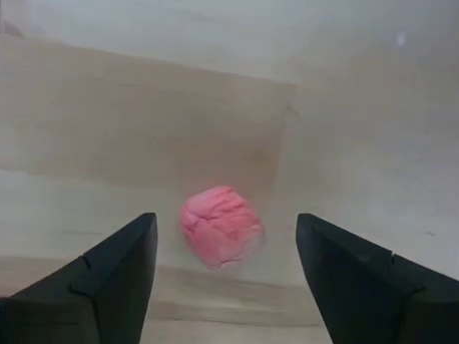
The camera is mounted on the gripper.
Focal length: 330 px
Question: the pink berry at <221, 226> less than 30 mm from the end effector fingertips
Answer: yes

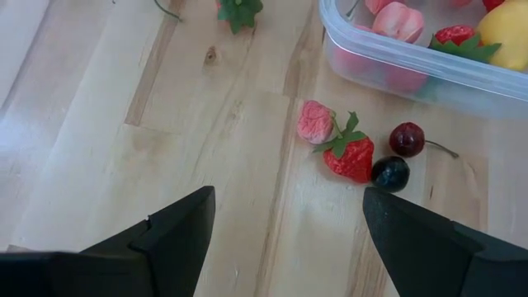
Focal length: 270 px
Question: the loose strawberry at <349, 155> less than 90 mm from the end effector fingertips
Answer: yes

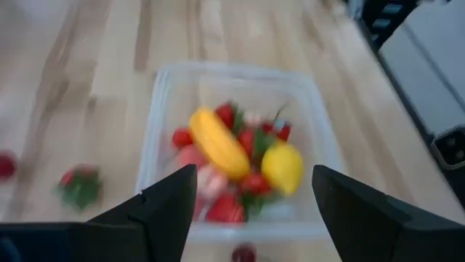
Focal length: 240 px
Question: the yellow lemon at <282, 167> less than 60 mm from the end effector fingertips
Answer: no

